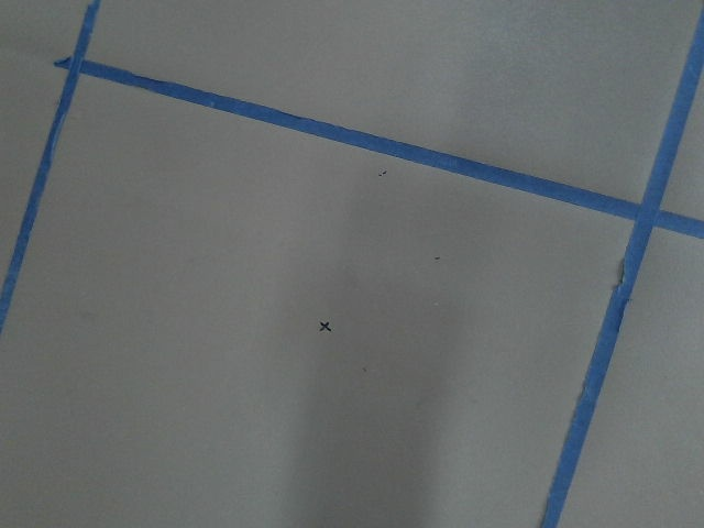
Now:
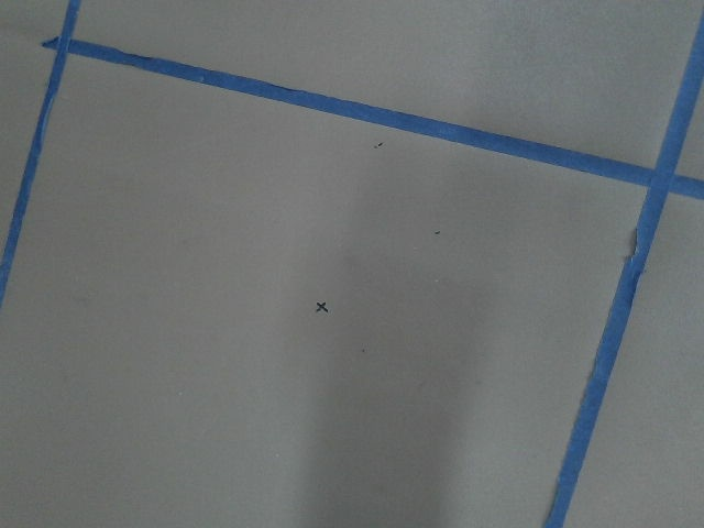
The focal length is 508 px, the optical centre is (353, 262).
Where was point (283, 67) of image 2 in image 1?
[292, 96]
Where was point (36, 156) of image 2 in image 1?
[45, 173]
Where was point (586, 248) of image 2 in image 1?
[577, 276]
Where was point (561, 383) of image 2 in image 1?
[552, 403]
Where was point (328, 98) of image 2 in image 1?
[335, 127]
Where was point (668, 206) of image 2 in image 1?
[653, 239]
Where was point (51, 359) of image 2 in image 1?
[54, 372]
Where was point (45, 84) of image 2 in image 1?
[56, 103]
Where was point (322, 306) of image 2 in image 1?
[326, 326]
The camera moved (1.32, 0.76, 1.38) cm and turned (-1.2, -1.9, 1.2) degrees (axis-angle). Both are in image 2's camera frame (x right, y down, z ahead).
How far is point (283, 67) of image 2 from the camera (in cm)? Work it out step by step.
Match in image 1: (292, 96)
Lens distortion: small
With the camera's turn undone = (292, 96) rotated by (1.2, 1.9, -1.2) degrees = (305, 86)
Disparity in x = 305 - 283 = 22 px
Pixels from centre = 305 - 353 = -48 px
Depth = (focal length * move right - pixels from centre * move ahead) / disparity = (508 * 1.32 - (-48) * 1.38) / 22 = (670.56 - (-66.24)) / 22 = 736.8 / 22 = 33.5 cm
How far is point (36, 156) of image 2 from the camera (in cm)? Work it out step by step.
Match in image 1: (45, 173)
Lens distortion: small
With the camera's turn undone = (45, 173) rotated by (1.2, 1.9, -1.2) degrees = (65, 170)
Disparity in x = 65 - 36 = 29 px
Pixels from centre = 65 - 353 = -288 px
Depth = (focal length * move right - pixels from centre * move ahead) / disparity = (508 * 1.32 - (-288) * 1.38) / 29 = (670.56 - (-397.44)) / 29 = 1068 / 29 = 36.8 cm
